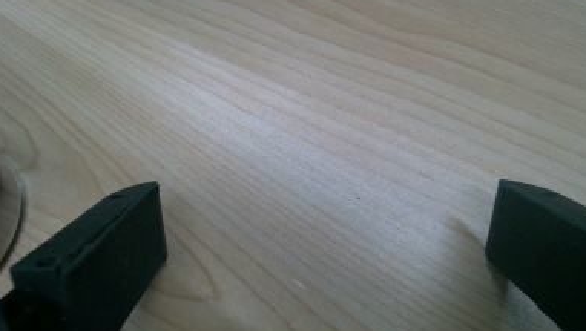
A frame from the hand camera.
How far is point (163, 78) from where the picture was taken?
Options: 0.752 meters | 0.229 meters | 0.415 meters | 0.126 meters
0.126 meters
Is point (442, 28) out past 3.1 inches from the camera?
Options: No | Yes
Yes
